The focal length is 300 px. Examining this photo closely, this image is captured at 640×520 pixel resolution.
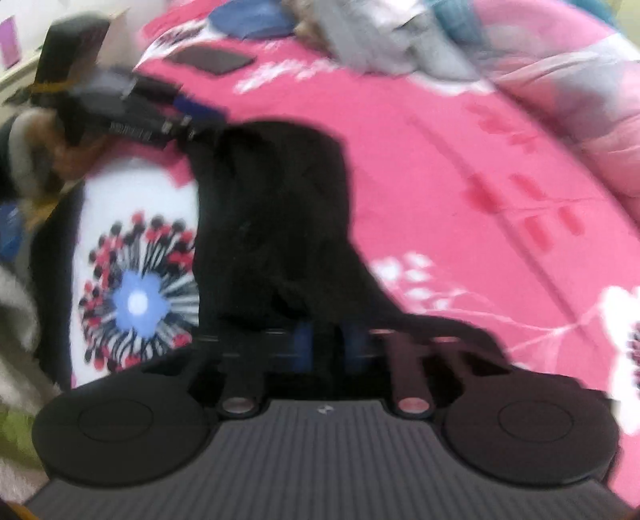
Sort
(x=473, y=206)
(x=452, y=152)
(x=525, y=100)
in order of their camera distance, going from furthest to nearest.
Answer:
1. (x=525, y=100)
2. (x=452, y=152)
3. (x=473, y=206)

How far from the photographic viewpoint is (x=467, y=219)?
248 mm

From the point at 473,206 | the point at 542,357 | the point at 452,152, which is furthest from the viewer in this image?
the point at 452,152

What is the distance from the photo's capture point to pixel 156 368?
6.8cm

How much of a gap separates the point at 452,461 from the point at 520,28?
0.645 meters

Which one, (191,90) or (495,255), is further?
(191,90)

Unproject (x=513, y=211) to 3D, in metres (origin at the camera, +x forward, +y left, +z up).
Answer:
(0.268, -0.197, 0.041)

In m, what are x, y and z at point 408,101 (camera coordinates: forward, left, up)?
(0.356, -0.111, 0.201)

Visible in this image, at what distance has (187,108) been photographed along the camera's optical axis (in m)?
0.234

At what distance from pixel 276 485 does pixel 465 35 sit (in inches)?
28.23

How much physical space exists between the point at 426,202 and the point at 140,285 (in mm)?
233

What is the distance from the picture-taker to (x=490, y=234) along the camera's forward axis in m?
0.243

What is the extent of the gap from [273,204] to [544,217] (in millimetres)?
297

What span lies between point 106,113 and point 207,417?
0.217 meters

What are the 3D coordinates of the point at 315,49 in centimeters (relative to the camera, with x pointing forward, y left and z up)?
(42.0, 1.7, 33.8)

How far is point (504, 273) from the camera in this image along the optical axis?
222 mm

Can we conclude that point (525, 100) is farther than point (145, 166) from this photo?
Yes

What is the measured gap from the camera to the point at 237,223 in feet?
0.569

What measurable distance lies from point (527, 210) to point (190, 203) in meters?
0.331

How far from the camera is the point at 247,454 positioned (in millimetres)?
42

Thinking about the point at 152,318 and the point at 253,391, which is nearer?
the point at 253,391

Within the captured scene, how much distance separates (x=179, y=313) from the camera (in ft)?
0.532

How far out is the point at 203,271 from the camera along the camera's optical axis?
0.549 ft
